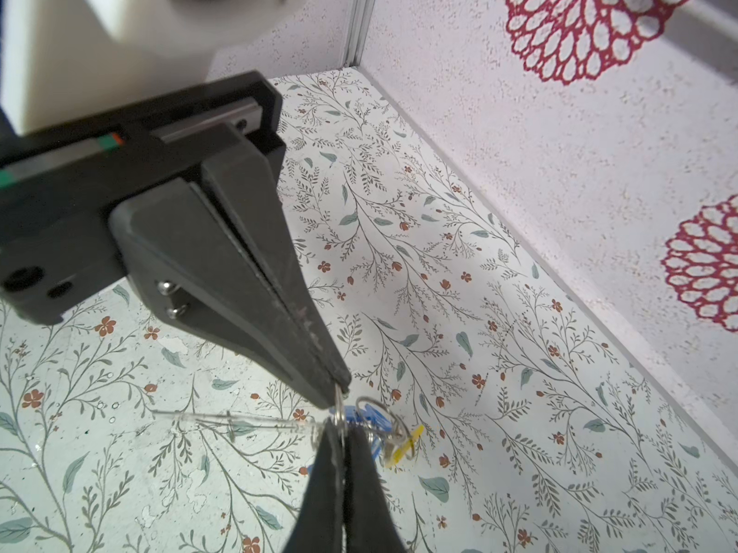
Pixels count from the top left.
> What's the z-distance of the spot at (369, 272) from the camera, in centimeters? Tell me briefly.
Its depth is about 42.9 centimeters.
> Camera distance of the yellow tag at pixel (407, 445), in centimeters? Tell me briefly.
It's 33.3 centimeters away.
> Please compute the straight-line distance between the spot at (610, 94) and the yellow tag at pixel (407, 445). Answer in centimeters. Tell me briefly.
Around 48.4 centimeters, point to point.
